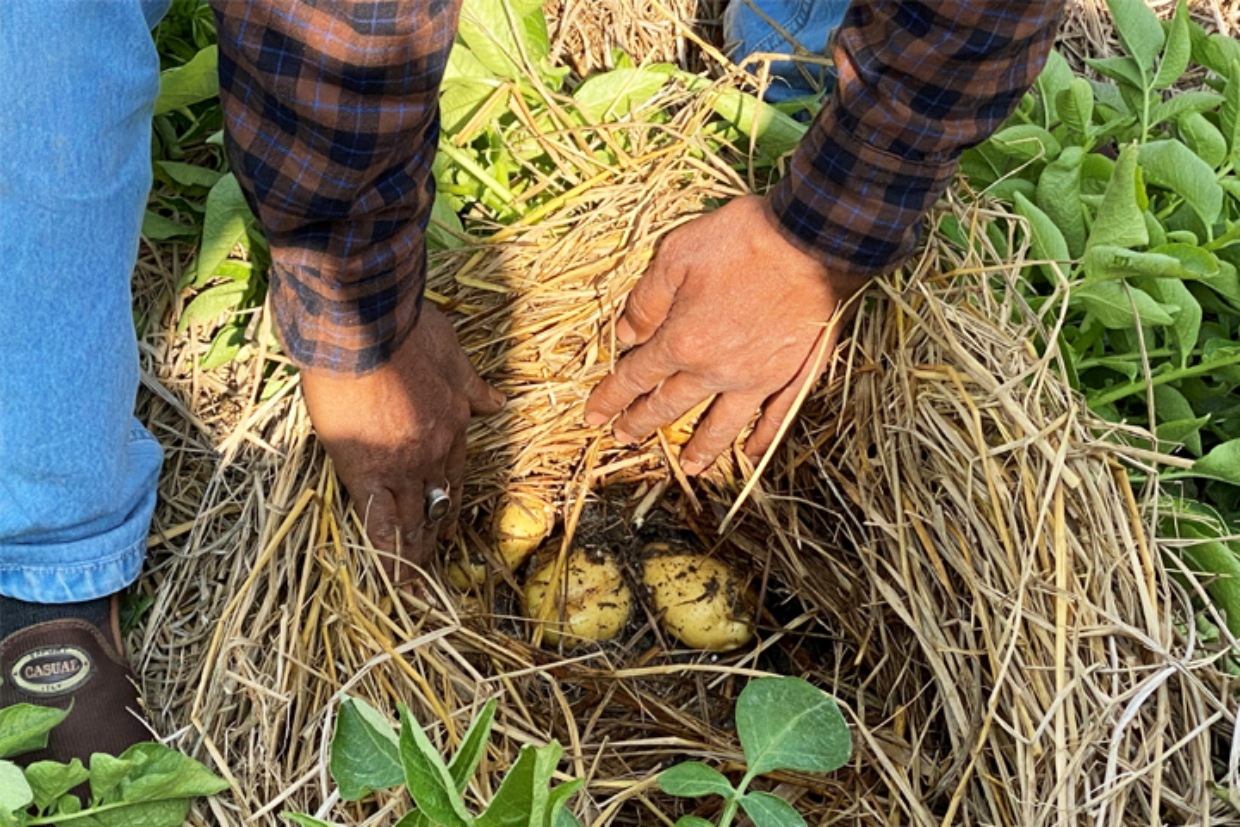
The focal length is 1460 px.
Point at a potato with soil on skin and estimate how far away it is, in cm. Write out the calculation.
Pixel: (696, 598)
Endpoints: (646, 548), (743, 645)
Size in the image = sqrt((743 - 646)^2 + (645 - 548)^2) = 137 px
Physical size ≈ 9.5 cm
Distance from the camera = focal length * physical size / size in the image = 1460 * 9.5 / 137 = 101.2 cm
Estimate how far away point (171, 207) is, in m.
1.000
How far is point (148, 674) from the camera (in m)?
0.904
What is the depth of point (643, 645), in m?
1.039
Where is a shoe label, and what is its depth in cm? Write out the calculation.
Pixel: (52, 671)
Endpoints: (11, 676), (90, 664)
Size in the image = sqrt((90 - 11)^2 + (676 - 664)^2) = 80 px
Physical size ≈ 4.8 cm
Distance from the camera = focal length * physical size / size in the image = 1460 * 4.8 / 80 = 87.6 cm
